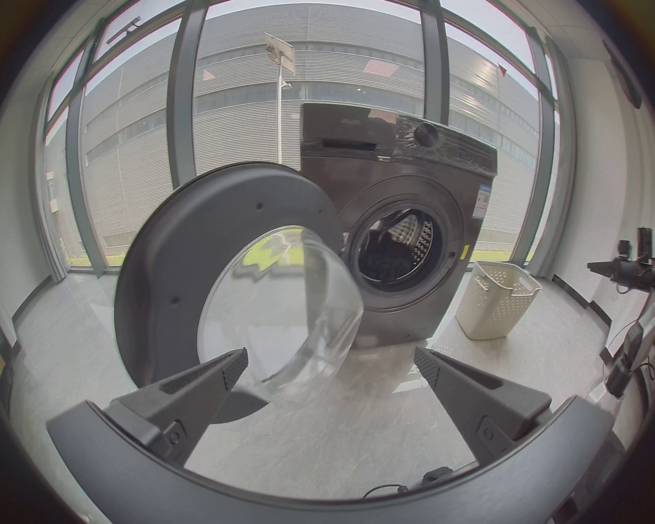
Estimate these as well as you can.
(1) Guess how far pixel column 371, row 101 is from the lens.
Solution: Looks like 76.8 cm.
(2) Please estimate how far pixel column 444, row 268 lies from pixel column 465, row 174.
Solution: Estimated: 31.1 cm.
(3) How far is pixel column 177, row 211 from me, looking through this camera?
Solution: Somewhere near 11.9 cm.
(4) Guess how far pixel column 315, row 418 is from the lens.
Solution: It's about 46.6 cm away.
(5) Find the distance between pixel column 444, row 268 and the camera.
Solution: Roughly 54.1 cm from the viewpoint.
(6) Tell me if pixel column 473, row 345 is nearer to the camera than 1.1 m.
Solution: Yes.
